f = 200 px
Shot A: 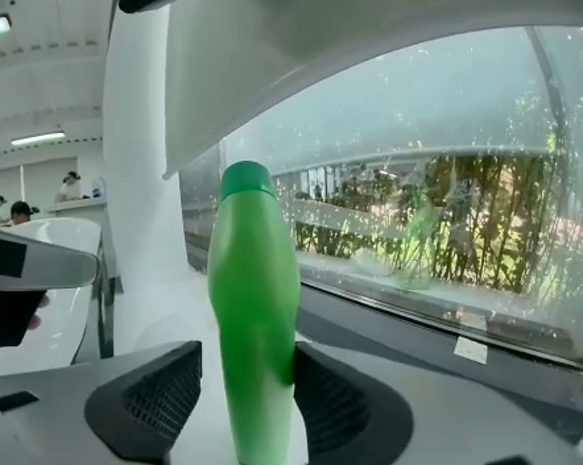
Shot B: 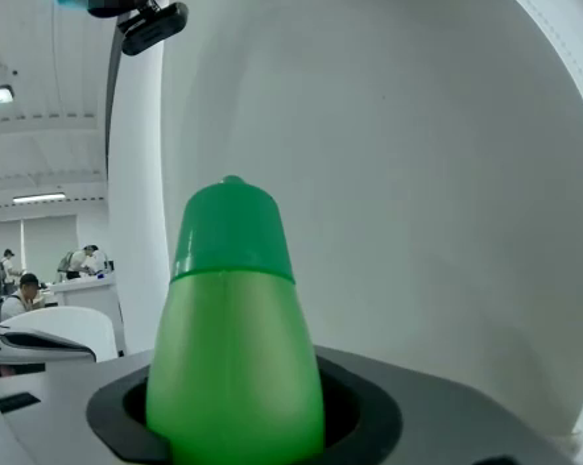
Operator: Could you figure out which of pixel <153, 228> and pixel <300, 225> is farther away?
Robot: Pixel <153, 228>.
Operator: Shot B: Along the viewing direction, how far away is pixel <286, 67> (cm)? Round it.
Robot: Approx. 21 cm.
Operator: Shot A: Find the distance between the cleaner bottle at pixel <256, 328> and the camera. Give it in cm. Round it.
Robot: Approx. 9 cm.
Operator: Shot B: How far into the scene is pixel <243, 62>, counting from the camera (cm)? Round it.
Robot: Approx. 25 cm.
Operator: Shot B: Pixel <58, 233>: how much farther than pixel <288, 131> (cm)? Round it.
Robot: Approx. 282 cm.
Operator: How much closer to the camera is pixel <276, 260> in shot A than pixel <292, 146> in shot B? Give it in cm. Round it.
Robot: 13 cm.
